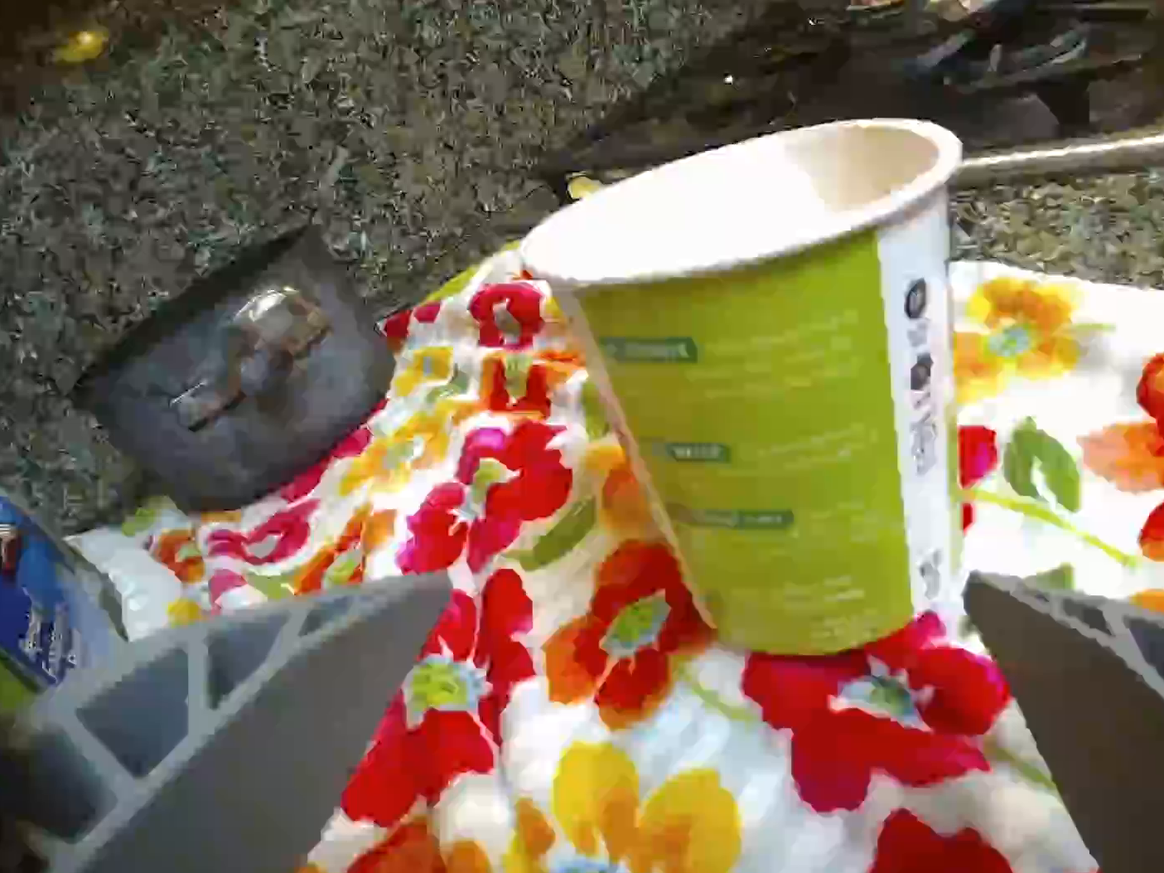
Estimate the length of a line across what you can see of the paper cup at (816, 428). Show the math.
True span ≈ 11.7 cm
Edge pixels: (723, 147), (885, 635)
Span in pixels = sqrt((885 - 723)^2 + (635 - 147)^2) = 514 px
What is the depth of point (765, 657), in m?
0.18
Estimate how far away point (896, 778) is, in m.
0.14
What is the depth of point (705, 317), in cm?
12.7
